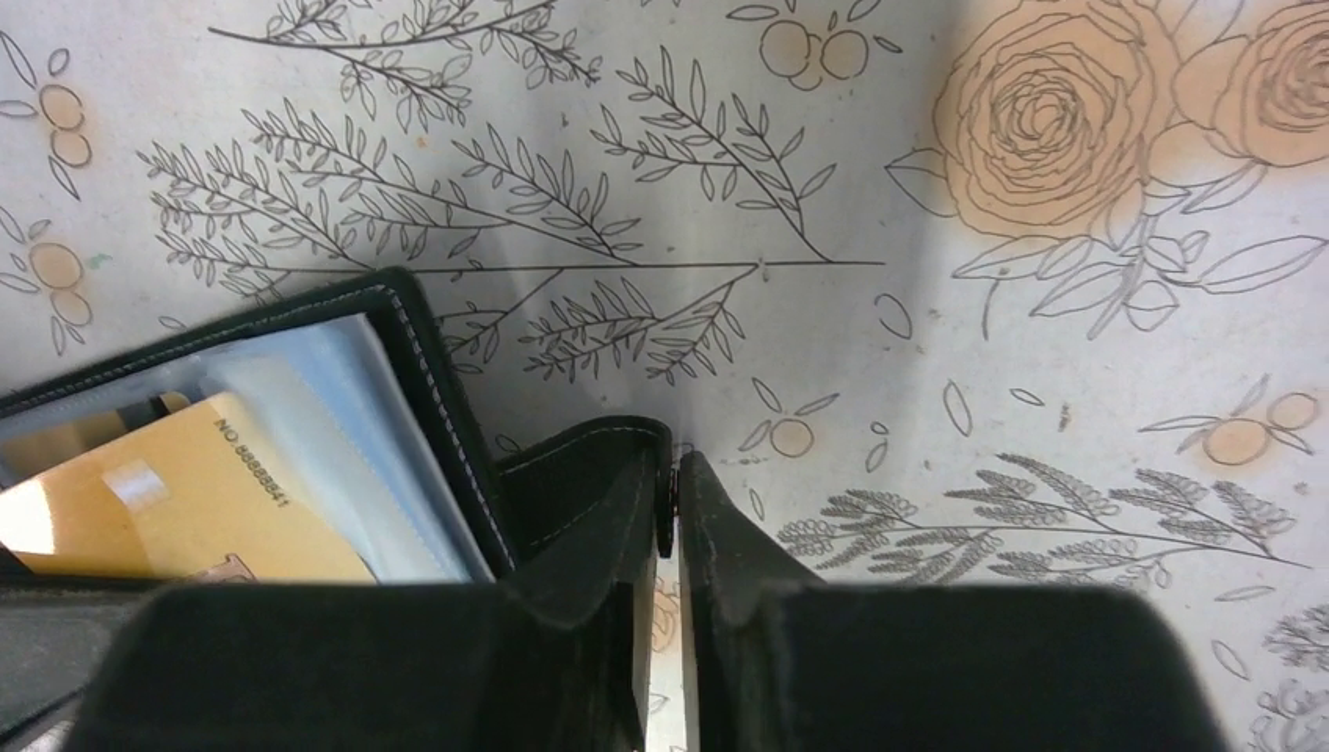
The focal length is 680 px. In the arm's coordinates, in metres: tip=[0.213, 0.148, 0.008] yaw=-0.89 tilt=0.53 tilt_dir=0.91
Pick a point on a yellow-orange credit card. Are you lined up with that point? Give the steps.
Yellow-orange credit card: pixel (173, 505)
Spot straight below the gripper: (668, 464)
Offset right in the image ≈ -0.109 m
Offset up in the image ≈ -0.008 m
Image right, in the arm's axes = (cos(yaw), sin(yaw)) = (cos(-0.89), sin(-0.89)) = (0.629, -0.777)
Image up, in the arm's axes = (-sin(yaw), cos(yaw)) = (0.777, 0.629)
Move = offset right × image right + offset up × image up = -0.109 × (0.629, -0.777) + (-0.008) × (0.777, 0.629) = (-0.075, 0.080) m
Goal = tip + move = (0.213, 0.148) + (-0.075, 0.080) = (0.138, 0.228) m
Distance to move = √((-0.075)² + 0.080²) = 0.110 m
Lined up (within 0.02 m)? 0.110 ≥ 0.02, so no
